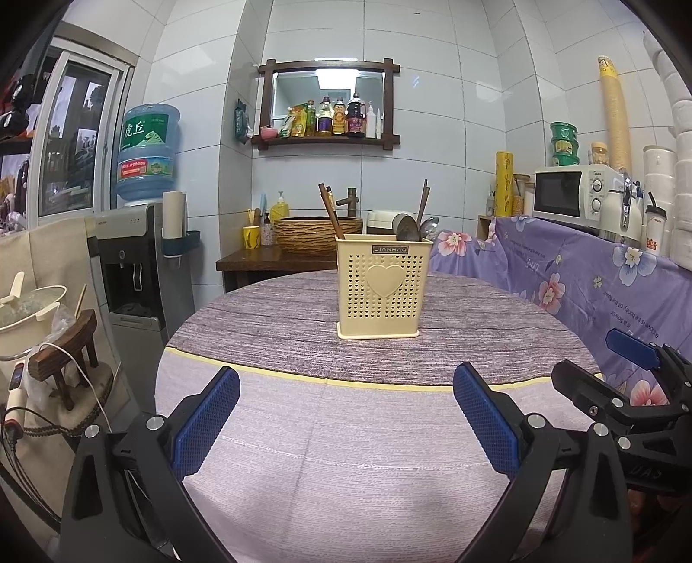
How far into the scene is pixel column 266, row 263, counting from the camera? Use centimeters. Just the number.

95.5

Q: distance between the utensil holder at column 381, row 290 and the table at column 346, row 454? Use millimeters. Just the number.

238

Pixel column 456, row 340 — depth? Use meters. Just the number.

0.400

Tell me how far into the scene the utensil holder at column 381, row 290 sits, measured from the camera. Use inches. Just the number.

15.2

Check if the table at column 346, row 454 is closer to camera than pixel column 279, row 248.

yes

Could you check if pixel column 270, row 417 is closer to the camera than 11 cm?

no

